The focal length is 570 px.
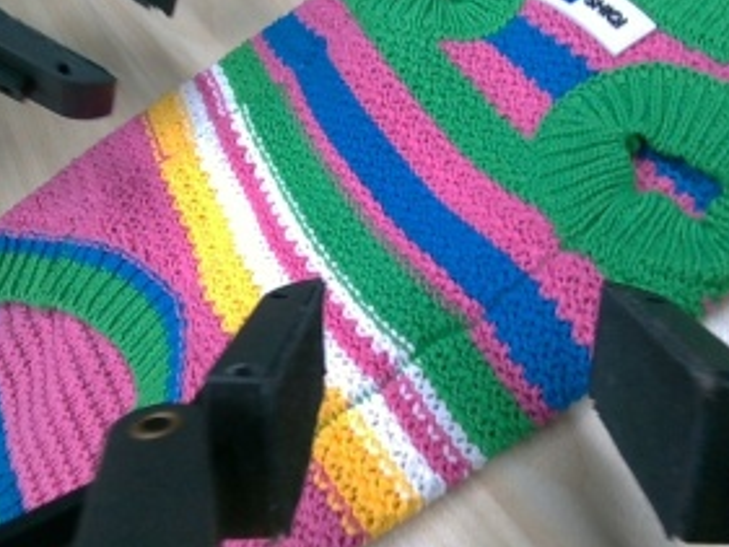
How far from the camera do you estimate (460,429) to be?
0.411 ft

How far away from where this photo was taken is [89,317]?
0.172m

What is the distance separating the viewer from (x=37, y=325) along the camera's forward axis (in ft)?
0.607

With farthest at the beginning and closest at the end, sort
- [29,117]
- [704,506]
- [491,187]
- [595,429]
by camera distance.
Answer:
[29,117]
[491,187]
[595,429]
[704,506]

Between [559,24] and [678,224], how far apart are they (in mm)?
70

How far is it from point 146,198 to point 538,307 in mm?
126

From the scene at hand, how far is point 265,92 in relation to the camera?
187mm

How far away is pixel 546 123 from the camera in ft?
0.484

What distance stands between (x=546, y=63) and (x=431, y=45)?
0.035 m

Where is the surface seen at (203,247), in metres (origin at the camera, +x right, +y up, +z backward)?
(-0.047, 0.008, -0.171)

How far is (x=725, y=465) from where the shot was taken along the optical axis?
65 millimetres

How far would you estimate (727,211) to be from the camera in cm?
12.2

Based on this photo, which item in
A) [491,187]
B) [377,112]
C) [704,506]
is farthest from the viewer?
[377,112]

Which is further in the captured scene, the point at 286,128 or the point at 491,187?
the point at 286,128

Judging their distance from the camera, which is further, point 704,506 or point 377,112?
point 377,112

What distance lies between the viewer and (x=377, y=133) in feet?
0.538

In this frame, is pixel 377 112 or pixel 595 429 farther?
pixel 377 112

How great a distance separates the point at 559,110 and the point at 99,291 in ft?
0.470

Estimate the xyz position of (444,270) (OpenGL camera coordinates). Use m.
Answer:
(0.020, 0.001, -0.140)

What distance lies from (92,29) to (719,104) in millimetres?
241

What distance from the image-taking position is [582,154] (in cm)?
13.8

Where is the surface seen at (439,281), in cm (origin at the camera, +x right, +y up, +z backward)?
(1.9, -0.2, -13.9)

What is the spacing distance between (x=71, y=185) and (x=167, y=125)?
0.127 ft
